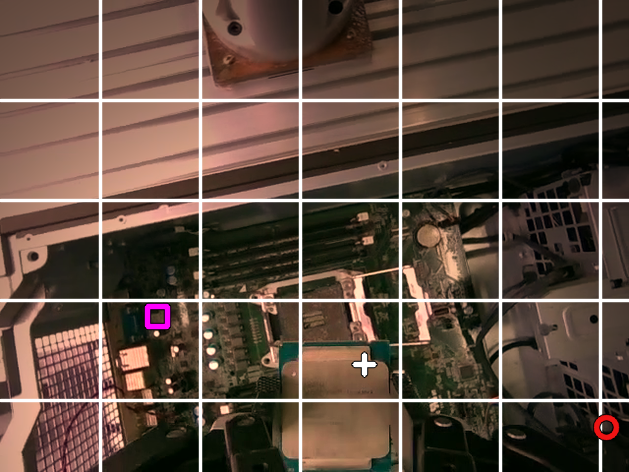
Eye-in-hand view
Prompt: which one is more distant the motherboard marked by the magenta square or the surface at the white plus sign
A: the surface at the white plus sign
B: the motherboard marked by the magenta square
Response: B

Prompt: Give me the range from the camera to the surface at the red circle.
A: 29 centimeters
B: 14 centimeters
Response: A

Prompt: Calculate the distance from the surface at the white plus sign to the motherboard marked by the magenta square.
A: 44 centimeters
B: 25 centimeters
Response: B

